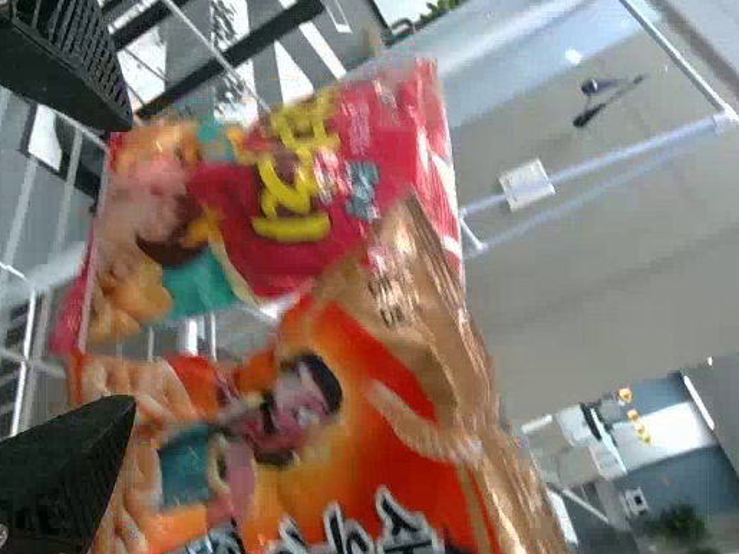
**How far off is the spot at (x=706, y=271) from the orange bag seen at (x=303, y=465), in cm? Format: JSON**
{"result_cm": 133.1}

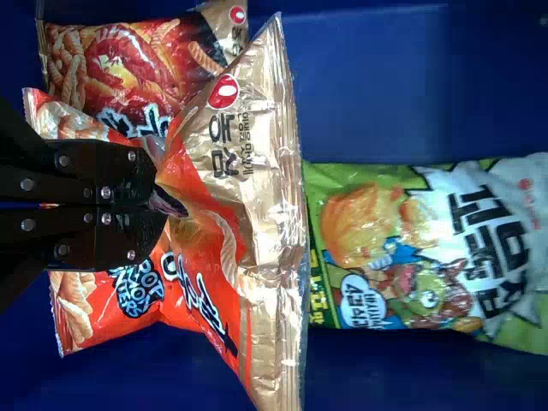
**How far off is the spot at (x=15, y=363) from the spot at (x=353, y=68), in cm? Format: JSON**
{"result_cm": 26.5}

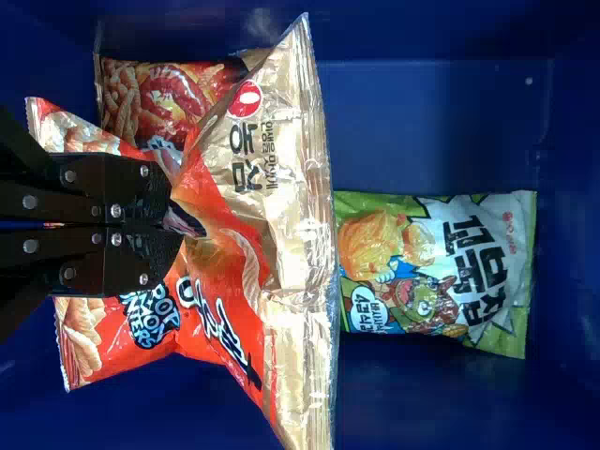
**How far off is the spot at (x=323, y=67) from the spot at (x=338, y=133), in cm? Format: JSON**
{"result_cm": 4.4}

